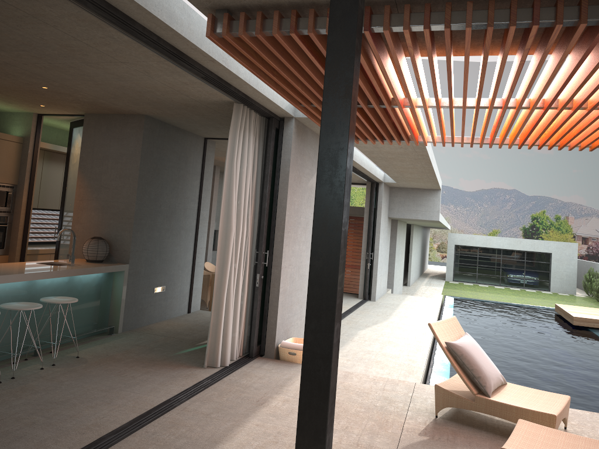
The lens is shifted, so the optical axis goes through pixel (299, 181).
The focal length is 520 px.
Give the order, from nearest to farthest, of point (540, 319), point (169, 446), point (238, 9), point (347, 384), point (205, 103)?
point (238, 9) → point (169, 446) → point (347, 384) → point (205, 103) → point (540, 319)

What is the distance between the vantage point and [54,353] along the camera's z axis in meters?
5.64

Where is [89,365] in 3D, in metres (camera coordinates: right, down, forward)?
(-2.17, 1.90, 5.33)

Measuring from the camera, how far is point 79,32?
3.95 m

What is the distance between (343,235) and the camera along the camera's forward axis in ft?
6.92

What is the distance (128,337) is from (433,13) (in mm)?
5594

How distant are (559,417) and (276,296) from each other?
127 inches

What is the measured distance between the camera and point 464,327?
11.2 meters

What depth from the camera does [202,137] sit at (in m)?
8.72

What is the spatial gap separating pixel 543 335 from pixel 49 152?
1035 centimetres

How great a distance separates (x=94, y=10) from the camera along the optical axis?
11.1 feet

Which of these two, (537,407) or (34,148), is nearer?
(537,407)

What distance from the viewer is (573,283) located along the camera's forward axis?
28.0 metres

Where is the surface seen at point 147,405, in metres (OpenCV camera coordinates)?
(-1.29, 1.90, 4.37)

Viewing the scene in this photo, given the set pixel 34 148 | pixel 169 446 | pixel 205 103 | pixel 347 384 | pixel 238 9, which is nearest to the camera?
pixel 238 9

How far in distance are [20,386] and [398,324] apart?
25.7ft

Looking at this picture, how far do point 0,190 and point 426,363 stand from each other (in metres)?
6.72

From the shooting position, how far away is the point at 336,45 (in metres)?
2.16

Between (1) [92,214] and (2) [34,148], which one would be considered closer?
(1) [92,214]

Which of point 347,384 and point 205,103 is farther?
point 205,103

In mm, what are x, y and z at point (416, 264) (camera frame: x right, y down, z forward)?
(6390, 4547, 28162)

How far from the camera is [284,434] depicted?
4.05 metres

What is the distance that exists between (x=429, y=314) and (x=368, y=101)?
9061 millimetres
